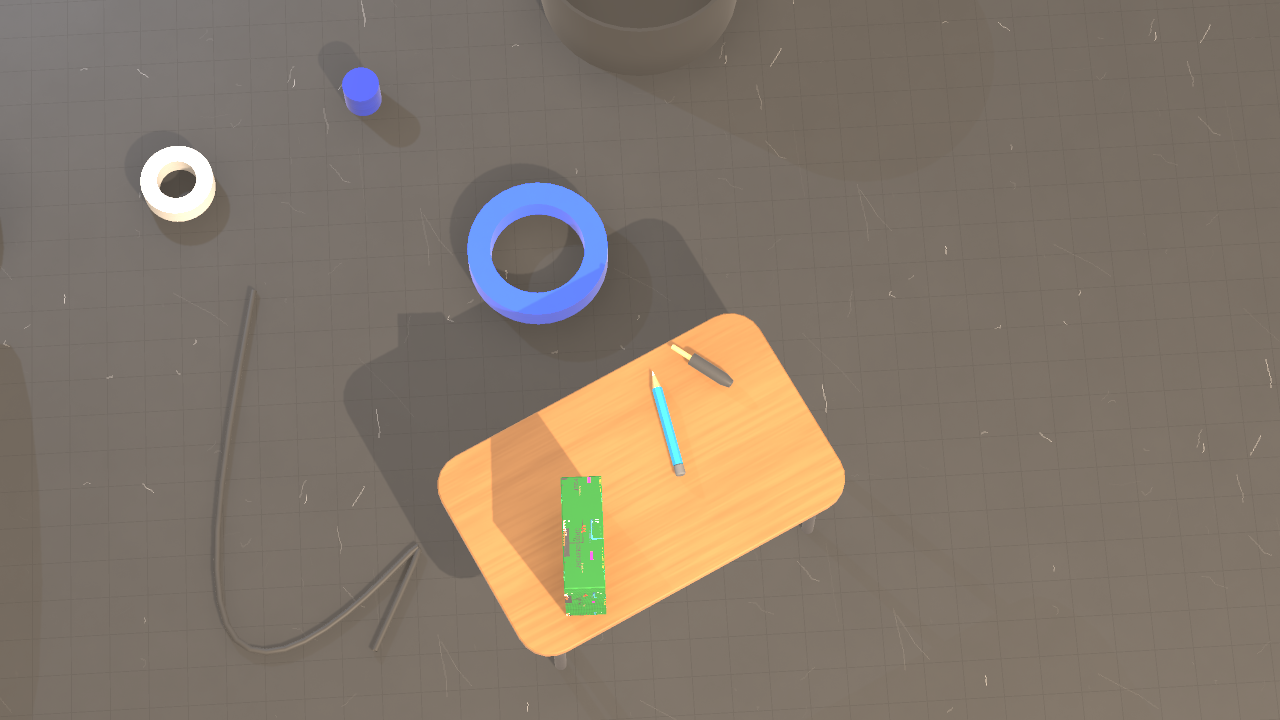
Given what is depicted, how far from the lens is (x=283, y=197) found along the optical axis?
272.5 centimetres

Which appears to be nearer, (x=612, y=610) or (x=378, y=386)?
(x=612, y=610)

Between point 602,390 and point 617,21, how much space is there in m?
0.373

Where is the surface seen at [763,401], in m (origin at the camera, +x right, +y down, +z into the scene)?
(0.094, 0.032, 2.549)

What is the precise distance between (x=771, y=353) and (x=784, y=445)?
0.243 feet

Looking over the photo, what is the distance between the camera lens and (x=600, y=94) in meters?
2.753

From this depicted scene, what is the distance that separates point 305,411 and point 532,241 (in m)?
0.230

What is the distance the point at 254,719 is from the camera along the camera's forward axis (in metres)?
2.589

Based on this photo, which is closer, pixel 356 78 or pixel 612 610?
pixel 612 610

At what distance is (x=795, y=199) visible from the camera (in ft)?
8.938

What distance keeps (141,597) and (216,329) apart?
22.7 cm

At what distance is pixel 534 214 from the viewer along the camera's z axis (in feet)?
8.922

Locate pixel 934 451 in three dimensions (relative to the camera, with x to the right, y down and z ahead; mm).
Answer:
(234, 73, 2657)

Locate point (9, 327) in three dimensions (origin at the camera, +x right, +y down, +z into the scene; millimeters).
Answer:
(-507, -26, 2690)

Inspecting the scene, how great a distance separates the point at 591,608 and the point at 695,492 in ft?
0.409

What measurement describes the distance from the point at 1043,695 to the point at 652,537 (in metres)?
0.338

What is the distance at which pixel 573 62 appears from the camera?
2762 mm

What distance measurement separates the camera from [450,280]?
270.3cm

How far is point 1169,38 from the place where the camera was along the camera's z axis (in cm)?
276.9

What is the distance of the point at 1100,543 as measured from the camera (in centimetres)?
263.3
